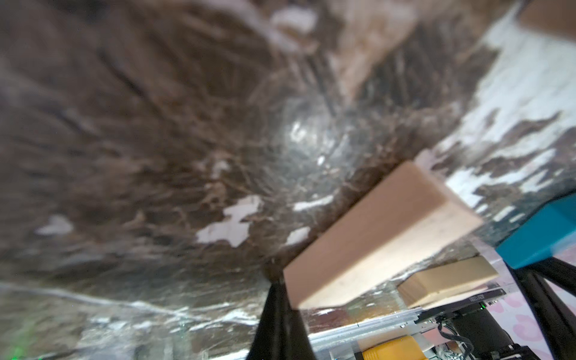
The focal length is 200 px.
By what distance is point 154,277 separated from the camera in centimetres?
6.4

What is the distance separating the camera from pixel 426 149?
52 mm

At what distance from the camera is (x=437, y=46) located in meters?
0.035

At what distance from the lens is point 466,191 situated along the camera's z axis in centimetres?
7.4

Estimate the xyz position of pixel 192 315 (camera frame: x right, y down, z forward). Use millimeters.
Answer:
(-42, 60, 96)

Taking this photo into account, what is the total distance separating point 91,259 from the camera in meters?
0.052

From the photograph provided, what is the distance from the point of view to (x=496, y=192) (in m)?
0.080

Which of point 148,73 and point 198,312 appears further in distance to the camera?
point 198,312

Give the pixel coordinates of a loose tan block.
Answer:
(374,243)

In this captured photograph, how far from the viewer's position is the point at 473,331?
1.157 feet

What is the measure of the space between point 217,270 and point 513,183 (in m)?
0.117

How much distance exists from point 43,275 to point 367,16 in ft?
0.291

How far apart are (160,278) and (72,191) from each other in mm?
40

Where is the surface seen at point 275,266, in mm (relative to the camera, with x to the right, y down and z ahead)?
(-2, 32, 79)

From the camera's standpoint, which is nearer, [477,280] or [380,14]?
[380,14]

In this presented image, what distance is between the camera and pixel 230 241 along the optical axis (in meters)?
0.061

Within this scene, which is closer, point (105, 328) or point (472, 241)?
point (105, 328)

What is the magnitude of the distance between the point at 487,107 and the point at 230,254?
7.7 centimetres
